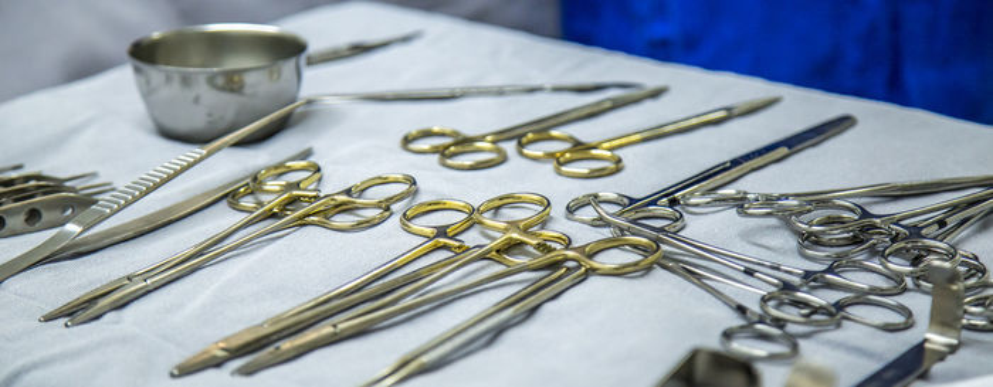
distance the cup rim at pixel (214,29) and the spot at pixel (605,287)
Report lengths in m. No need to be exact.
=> Around 0.31 metres.
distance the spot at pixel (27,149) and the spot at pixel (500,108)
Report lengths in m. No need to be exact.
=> Around 0.23 metres.
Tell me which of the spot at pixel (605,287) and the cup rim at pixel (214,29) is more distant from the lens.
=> Probably the cup rim at pixel (214,29).
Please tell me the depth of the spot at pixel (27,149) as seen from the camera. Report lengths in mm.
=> It's roughly 733 millimetres from the lens.
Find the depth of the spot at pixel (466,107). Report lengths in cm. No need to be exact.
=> Somewhere near 78 centimetres.
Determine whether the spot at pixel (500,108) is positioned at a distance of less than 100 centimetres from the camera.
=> yep
